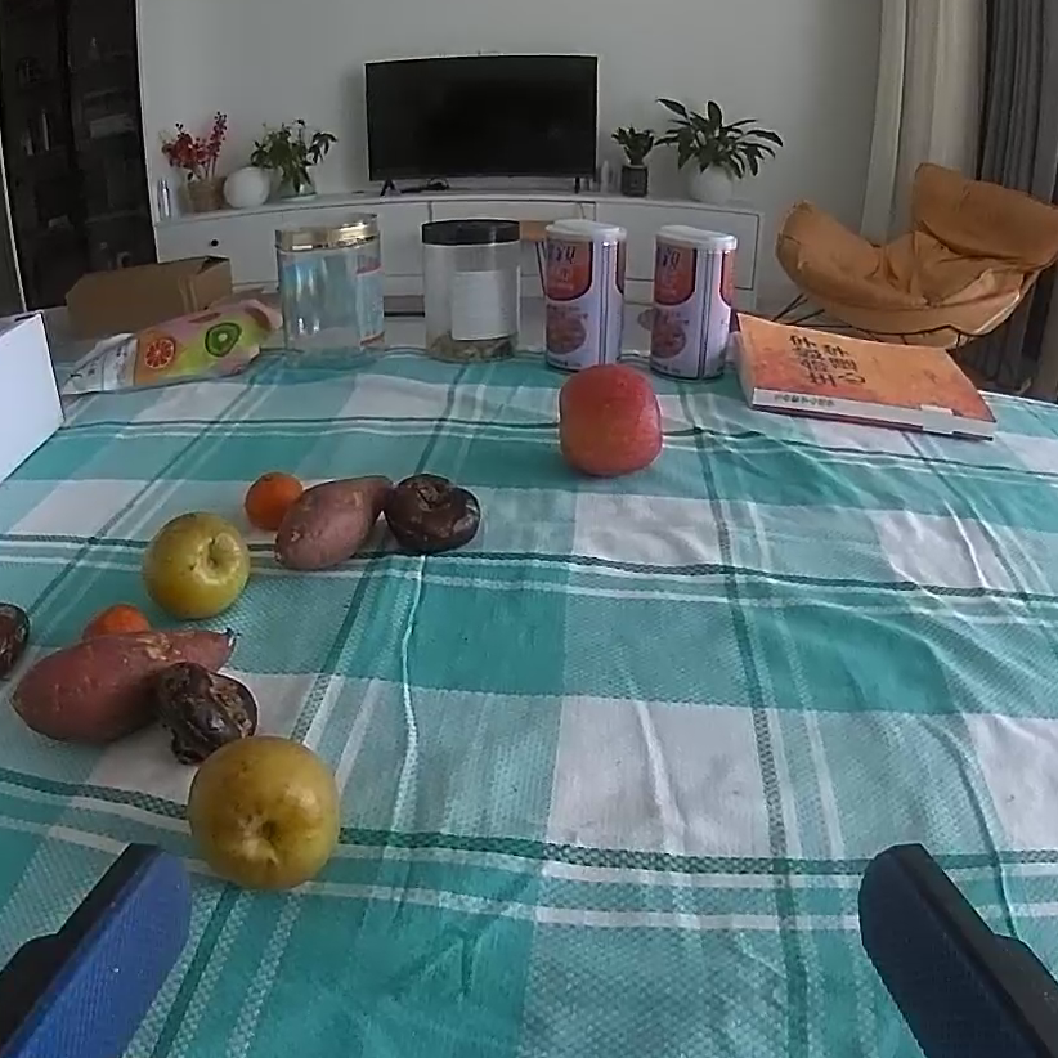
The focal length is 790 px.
Side to side, the width of the red apple at 605,407 is about fifty-seven millimetres.
Of the sweet potato at 90,691 and the red apple at 605,407, the shallower in depth is the sweet potato.
The dark brown rotten fruit at 433,518 measures forty-eight millimetres across.
